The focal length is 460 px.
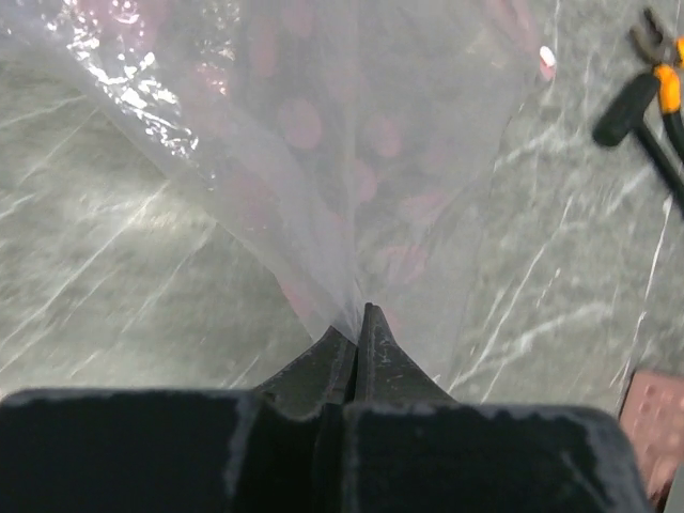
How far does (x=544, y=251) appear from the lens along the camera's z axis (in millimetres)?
346

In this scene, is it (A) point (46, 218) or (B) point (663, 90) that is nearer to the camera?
(A) point (46, 218)

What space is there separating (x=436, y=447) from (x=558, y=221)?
0.361 meters

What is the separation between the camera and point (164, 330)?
10.81 inches

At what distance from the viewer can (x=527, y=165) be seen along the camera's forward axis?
1.117 feet

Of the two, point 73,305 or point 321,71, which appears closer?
point 73,305

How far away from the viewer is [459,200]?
1.066 ft

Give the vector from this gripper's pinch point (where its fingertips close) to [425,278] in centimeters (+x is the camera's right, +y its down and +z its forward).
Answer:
(5.1, -0.3, 17.0)

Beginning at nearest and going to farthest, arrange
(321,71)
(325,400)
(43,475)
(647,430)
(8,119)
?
(43,475)
(325,400)
(8,119)
(321,71)
(647,430)

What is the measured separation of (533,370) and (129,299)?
0.286 m

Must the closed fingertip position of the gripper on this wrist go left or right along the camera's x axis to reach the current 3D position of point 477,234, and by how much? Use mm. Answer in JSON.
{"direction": "right", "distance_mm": 91}

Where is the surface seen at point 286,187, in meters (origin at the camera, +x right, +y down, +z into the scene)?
(-0.032, -0.041, 0.282)

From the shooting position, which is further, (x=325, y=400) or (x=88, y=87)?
(x=88, y=87)

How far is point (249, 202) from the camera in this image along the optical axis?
0.278 m

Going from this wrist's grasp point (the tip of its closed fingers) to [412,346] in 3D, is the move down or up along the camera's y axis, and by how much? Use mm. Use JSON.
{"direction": "down", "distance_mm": 44}

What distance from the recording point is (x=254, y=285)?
0.944ft

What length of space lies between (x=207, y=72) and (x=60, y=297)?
0.149 m

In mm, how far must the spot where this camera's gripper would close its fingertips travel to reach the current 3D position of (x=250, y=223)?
149

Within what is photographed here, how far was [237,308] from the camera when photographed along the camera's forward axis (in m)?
0.285

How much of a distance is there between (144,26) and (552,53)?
28.5cm

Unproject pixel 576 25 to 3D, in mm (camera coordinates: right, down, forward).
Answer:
(188, -185, 351)

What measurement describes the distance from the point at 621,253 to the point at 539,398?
14.1 cm

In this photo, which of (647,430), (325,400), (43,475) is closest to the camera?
(43,475)

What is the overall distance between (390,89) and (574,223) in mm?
182

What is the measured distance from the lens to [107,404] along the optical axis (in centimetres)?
3.5

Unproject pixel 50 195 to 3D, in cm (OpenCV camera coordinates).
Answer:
(-15.4, -3.3, 25.9)

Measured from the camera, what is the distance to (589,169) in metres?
0.357
